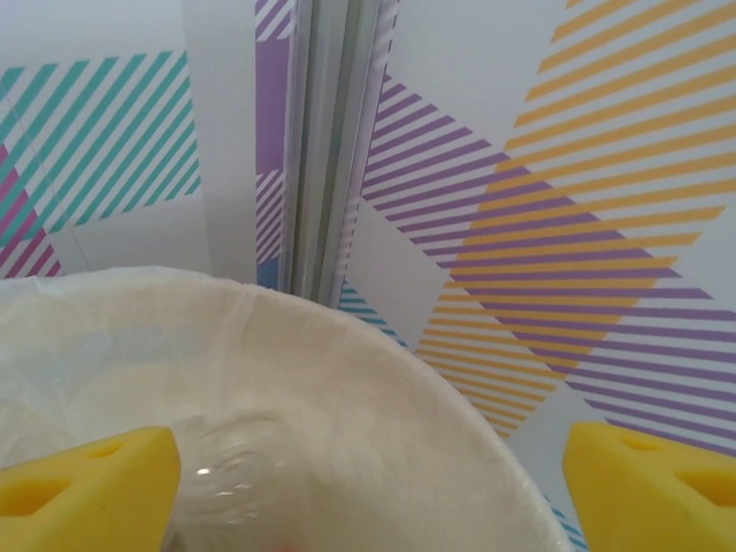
The bin at (380, 381) lies roughly 9 centimeters from the fingertips.
The metal corner post at (328, 138) lies roughly 23 centimeters from the fingertips.
